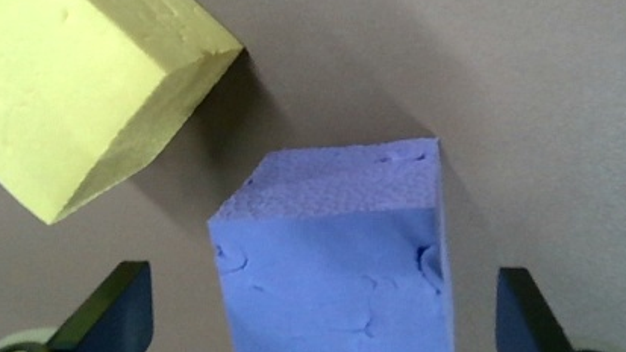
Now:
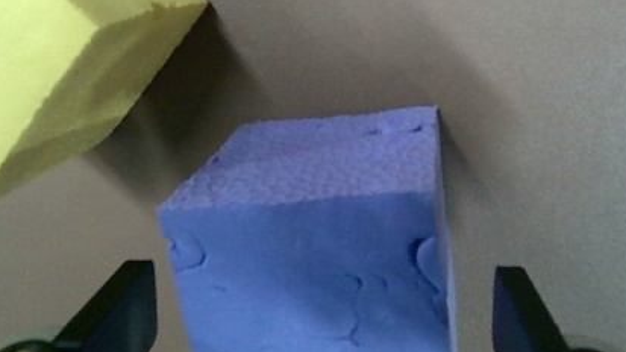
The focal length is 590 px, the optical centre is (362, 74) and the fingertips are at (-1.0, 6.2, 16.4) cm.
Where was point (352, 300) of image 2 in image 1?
[367, 298]
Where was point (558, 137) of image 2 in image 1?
[541, 165]
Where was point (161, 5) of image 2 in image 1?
[209, 52]
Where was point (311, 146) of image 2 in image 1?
[331, 171]
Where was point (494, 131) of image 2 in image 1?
[487, 159]
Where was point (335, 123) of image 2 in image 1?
[351, 152]
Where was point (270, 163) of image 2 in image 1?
[298, 185]
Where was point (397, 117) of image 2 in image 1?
[404, 147]
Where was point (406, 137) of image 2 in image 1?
[412, 164]
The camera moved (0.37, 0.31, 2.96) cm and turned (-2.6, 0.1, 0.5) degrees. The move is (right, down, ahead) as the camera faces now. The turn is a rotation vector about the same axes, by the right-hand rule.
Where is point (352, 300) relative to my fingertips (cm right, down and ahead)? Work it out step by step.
In image 1: (367, 298)
Lens distortion: small
With the camera's turn undone = (367, 298) rotated by (2.6, -0.1, -0.5) degrees = (368, 268)
Shift in y = 268 - 300 = -32 px
Pixels from centre = 268 - 74 = 194 px
Depth = (focal length × move down - pixels from centre × move ahead) / shift = (590 × 0.31 - 194 × 2.96) / (-32) = (182.9 - 574.24) / (-32) = -391.34 / (-32) = 12.2 cm
Right of the camera = (x - centre x) × depth / focal length = (352 - 362) × 12.2 / 590 = -0.2 cm
Down from the camera = (y - centre y) × depth / focal length = (300 - 74) × 12.2 / 590 = 4.7 cm
Offset = (right, down, depth) - fingertips = (-0.2, 4.7, 12.2) - (-1.0, 6.2, 16.4) = (0.8, -1.5, -4.2) cm
Between the fingers? no
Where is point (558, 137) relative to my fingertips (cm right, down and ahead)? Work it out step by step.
In image 1: (541, 165)
Lens distortion: small
With the camera's turn undone = (541, 165) rotated by (2.6, -0.1, -0.5) degrees = (539, 136)
Shift in x = 539 - 558 = -19 px
Pixels from centre = 539 - 362 = 177 px
Depth = (focal length × move right - pixels from centre × move ahead) / shift = (590 × 0.37 - 177 × 2.96) / (-19) = (218.3 - 523.92) / (-19) = -305.62 / (-19) = 16.1 cm
Right of the camera = (x - centre x) × depth / focal length = (558 - 362) × 16.1 / 590 = 5.3 cm
Down from the camera = (y - centre y) × depth / focal length = (137 - 74) × 16.1 / 590 = 1.7 cm
Offset = (right, down, depth) - fingertips = (5.3, 1.7, 16.1) - (-1.0, 6.2, 16.4) = (6.3, -4.5, -0.3) cm
Between the fingers? no
